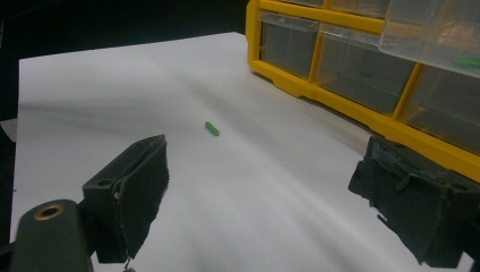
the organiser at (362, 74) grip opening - 10.8 centimeters
